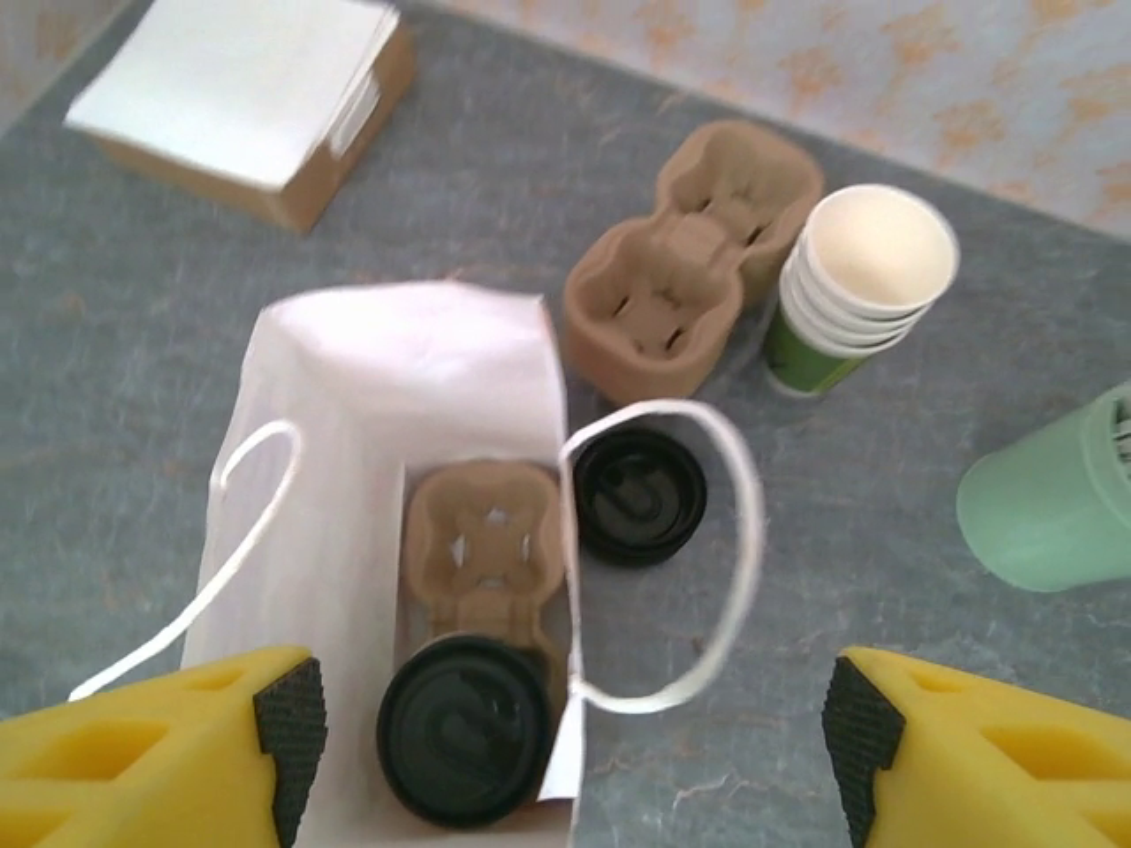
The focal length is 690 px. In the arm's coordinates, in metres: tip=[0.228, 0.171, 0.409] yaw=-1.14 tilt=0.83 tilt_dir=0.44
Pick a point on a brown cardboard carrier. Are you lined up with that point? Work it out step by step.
Brown cardboard carrier: pixel (481, 532)
Spot straight below the gripper: (578, 688)
Offset right in the picture ≈ -0.070 m
Offset up in the picture ≈ 0.106 m
Picture right, in the arm's axes = (cos(yaw), sin(yaw)) = (cos(-1.14), sin(-1.14)) = (0.418, -0.909)
Picture up, in the arm's axes = (-sin(yaw), cos(yaw)) = (0.909, 0.418)
Move = offset right × picture right + offset up × picture up = -0.070 × (0.418, -0.909) + 0.106 × (0.909, 0.418) = (0.067, 0.108) m
New position = tip + move = (0.228, 0.171) + (0.067, 0.108) = (0.295, 0.279) m
Distance to move = √(0.067² + 0.108²) = 0.127 m
Lined up (within 0.02 m)? 0.127 ≥ 0.02, so no
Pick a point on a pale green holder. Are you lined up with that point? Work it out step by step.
Pale green holder: pixel (1052, 497)
Spot straight below the gripper: (578, 688)
Offset right in the picture ≈ 0.285 m
Offset up in the picture ≈ 0.107 m
Picture right, in the arm's axes = (cos(yaw), sin(yaw)) = (cos(-1.14), sin(-1.14)) = (0.418, -0.909)
Picture up, in the arm's axes = (-sin(yaw), cos(yaw)) = (0.909, 0.418)
Move = offset right × picture right + offset up × picture up = 0.285 × (0.418, -0.909) + 0.107 × (0.909, 0.418) = (0.216, -0.214) m
New position = tip + move = (0.228, 0.171) + (0.216, -0.214) = (0.444, -0.043) m
Distance to move = √(0.216² + (-0.214)²) = 0.304 m
Lined up (within 0.02 m)? 0.304 ≥ 0.02, so no
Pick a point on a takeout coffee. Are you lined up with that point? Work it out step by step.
Takeout coffee: pixel (463, 728)
Spot straight below the gripper: (578, 688)
Offset right in the picture ≈ -0.057 m
Offset up in the picture ≈ -0.018 m
Picture right, in the arm's axes = (cos(yaw), sin(yaw)) = (cos(-1.14), sin(-1.14)) = (0.418, -0.909)
Picture up, in the arm's axes = (-sin(yaw), cos(yaw)) = (0.909, 0.418)
Move = offset right × picture right + offset up × picture up = -0.057 × (0.418, -0.909) + (-0.018) × (0.909, 0.418) = (-0.040, 0.044) m
New position = tip + move = (0.228, 0.171) + (-0.040, 0.044) = (0.188, 0.215) m
Distance to move = √((-0.040)² + 0.044²) = 0.059 m
Lined up (within 0.02 m)? 0.059 ≥ 0.02, so no
